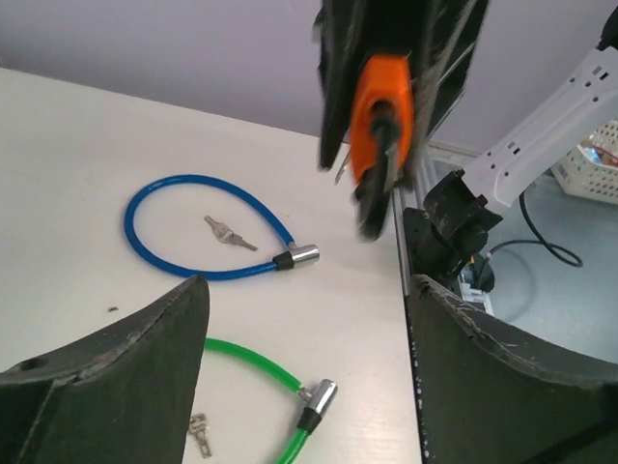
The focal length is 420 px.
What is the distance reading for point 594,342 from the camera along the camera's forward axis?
58.7 cm

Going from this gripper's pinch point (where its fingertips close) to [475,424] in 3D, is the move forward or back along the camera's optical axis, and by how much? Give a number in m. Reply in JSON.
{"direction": "back", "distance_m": 0.061}

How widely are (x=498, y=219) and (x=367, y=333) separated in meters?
0.214

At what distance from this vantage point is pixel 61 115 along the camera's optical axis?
650 mm

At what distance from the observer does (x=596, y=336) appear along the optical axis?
23.40 inches

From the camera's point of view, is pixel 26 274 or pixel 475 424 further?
pixel 26 274

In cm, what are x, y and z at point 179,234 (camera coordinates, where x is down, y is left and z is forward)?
(0.3, 17.2, 55.1)

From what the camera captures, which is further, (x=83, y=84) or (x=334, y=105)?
(x=83, y=84)

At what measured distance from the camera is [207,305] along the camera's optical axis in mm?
143

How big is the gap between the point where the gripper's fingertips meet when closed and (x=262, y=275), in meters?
0.396

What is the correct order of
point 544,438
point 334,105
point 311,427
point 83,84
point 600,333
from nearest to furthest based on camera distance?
point 544,438
point 334,105
point 311,427
point 600,333
point 83,84

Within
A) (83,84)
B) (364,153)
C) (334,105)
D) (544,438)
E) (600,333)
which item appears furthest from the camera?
(83,84)

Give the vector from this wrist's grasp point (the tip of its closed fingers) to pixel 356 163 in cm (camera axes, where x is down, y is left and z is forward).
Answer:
(-4.1, -1.6, -0.8)

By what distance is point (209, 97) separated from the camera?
0.775 m

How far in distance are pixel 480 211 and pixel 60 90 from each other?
0.681 metres

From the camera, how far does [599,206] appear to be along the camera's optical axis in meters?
0.819

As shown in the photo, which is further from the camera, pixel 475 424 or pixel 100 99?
pixel 100 99

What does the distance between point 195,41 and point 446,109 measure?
0.623 metres

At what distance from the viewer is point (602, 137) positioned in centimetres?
93.1

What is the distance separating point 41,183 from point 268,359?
38.8 cm

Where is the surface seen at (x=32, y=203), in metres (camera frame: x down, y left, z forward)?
(-0.037, 0.355, 0.533)

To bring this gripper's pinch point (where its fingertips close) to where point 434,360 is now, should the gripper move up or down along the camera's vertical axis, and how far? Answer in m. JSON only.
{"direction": "down", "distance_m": 0.018}

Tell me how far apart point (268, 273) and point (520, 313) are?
0.367m

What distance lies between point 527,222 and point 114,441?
2.407 feet

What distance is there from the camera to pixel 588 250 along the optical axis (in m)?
0.721

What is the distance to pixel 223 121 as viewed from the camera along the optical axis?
2.398 ft

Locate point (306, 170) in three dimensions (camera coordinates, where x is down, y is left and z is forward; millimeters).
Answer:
(-102, 4, 692)
